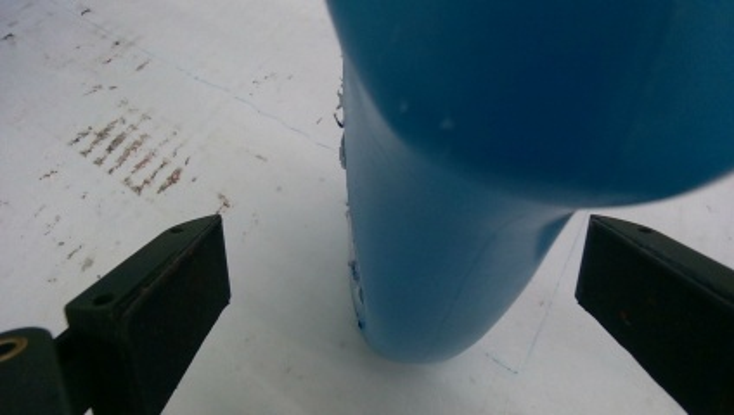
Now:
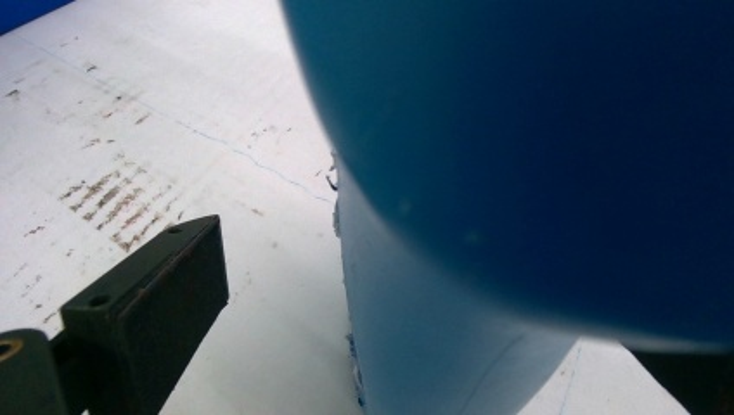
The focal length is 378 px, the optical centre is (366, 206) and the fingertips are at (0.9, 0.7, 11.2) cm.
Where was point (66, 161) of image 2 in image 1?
[71, 107]
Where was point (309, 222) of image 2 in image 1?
[311, 167]
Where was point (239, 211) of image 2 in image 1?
[244, 157]
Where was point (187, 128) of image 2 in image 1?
[188, 75]
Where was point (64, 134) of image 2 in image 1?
[66, 80]
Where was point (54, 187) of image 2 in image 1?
[62, 133]
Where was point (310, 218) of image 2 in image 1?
[312, 164]
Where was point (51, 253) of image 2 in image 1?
[66, 195]
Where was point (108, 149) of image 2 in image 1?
[111, 96]
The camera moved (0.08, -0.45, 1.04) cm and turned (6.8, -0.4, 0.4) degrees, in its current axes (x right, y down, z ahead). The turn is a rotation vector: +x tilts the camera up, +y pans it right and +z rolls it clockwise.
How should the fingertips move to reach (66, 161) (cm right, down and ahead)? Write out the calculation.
Same point in image 1: (71, 107)
Lens distortion: small
With the camera's turn undone = (71, 107) rotated by (-6.8, 0.4, -0.4) degrees = (81, 156)
Disparity in x = 81 - 66 = 15 px
Pixels from centre = 81 - 366 = -285 px
Depth = (focal length * move right - pixels from centre * move ahead) / disparity = (378 * 0.08 - (-285) * 1.04) / 15 = (30.24 - (-296.4)) / 15 = 326.64 / 15 = 21.8 cm
Right of the camera ~ -17.5 cm
Down from the camera ~ -2.6 cm
From the fingertips = (right, down, depth) - fingertips = (-17.5, -2.6, 21.8) - (0.9, 0.7, 11.2) = (-18.4, -3.3, 10.6) cm
Is that point where the fingertips would close? no
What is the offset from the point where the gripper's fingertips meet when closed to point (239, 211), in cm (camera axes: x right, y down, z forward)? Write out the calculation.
Same point in image 1: (244, 157)
Lens distortion: small
With the camera's turn undone = (244, 157) rotated by (-6.8, 0.4, -0.4) degrees = (248, 203)
Disparity in x = 248 - 239 = 9 px, too small to triangulate
Depth ~ 19.5 cm
Right of the camera = (x - centre x) * depth / focal length = (239 - 366) * 19.5 / 378 = -6.6 cm
Down from the camera = (y - centre y) * depth / focal length = (211 - 206) * 19.5 / 378 = 0.3 cm
From the fingertips = (right, down, depth) - fingertips = (-6.6, 0.3, 19.5) - (0.9, 0.7, 11.2) = (-7.5, -0.4, 8.3) cm
Is that point where the fingertips would close? no
